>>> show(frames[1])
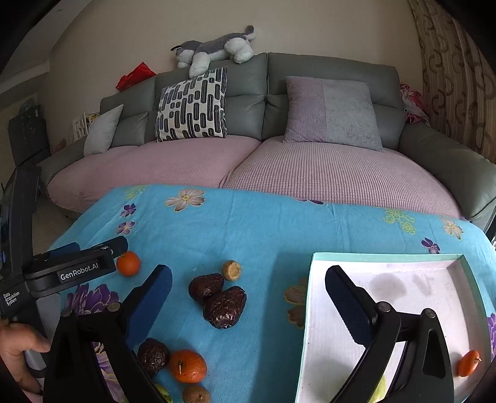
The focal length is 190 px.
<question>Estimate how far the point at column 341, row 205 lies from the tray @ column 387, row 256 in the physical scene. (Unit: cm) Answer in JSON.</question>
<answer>{"value_cm": 16.0}</answer>
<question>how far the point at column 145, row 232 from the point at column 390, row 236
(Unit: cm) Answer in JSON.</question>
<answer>{"value_cm": 42.7}</answer>
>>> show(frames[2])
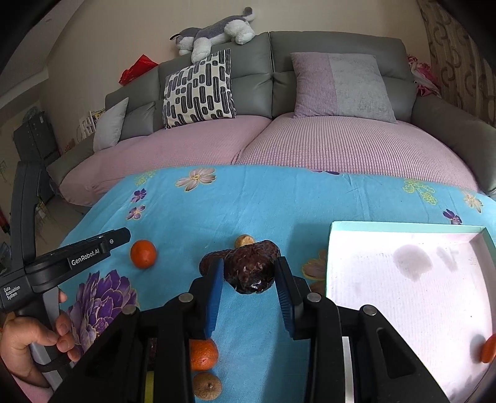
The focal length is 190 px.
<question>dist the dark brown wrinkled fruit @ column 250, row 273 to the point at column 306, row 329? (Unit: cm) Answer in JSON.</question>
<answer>{"value_cm": 5.6}</answer>
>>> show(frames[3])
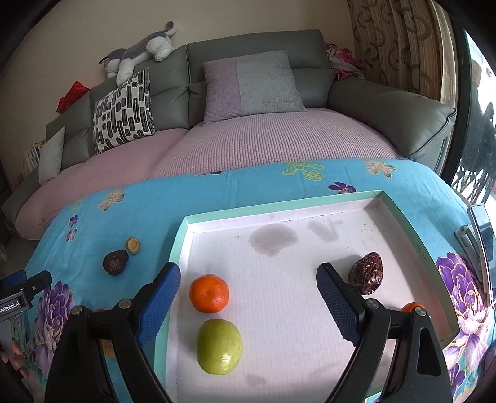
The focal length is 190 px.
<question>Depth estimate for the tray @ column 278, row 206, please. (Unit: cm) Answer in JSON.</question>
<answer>{"value_cm": 24.0}</answer>
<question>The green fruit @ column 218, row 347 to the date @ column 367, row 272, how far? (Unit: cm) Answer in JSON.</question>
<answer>{"value_cm": 14.2}</answer>
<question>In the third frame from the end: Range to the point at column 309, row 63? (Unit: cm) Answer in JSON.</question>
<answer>{"value_cm": 71.8}</answer>
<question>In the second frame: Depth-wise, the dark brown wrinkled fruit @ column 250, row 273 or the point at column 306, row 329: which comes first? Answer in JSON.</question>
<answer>{"value": "point at column 306, row 329"}</answer>
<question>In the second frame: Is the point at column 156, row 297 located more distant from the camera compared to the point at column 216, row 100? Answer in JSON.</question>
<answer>{"value": false}</answer>
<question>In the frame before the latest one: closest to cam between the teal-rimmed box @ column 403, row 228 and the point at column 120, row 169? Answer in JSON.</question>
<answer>{"value": "teal-rimmed box @ column 403, row 228"}</answer>
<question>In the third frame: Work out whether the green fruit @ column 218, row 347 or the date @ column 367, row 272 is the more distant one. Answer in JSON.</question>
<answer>{"value": "date"}</answer>
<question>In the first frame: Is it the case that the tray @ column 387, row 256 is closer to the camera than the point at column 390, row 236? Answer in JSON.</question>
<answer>{"value": true}</answer>
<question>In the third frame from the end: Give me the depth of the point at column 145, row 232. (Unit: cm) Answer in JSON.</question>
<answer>{"value_cm": 30.4}</answer>
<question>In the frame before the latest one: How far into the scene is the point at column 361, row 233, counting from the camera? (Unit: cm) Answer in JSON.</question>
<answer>{"value_cm": 18.3}</answer>
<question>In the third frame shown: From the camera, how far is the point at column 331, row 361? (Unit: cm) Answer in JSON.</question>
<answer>{"value_cm": 11.7}</answer>
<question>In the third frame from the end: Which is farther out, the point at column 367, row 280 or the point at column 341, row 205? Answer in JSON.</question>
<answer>{"value": "point at column 341, row 205"}</answer>
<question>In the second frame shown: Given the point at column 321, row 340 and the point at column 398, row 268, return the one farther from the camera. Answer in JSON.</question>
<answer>{"value": "point at column 398, row 268"}</answer>
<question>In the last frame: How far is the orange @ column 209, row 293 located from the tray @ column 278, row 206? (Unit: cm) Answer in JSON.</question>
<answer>{"value_cm": 13.7}</answer>
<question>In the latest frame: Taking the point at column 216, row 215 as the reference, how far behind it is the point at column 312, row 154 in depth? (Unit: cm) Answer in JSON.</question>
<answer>{"value_cm": 15.1}</answer>
